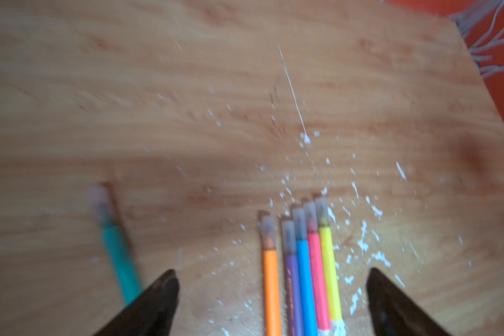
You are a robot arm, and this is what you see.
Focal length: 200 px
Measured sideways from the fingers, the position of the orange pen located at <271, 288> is 5 millimeters to the right.
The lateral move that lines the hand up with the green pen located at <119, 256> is 135 millimeters to the left.
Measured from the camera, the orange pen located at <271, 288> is 214 millimeters away.
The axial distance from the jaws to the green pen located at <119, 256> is 67 millimeters.
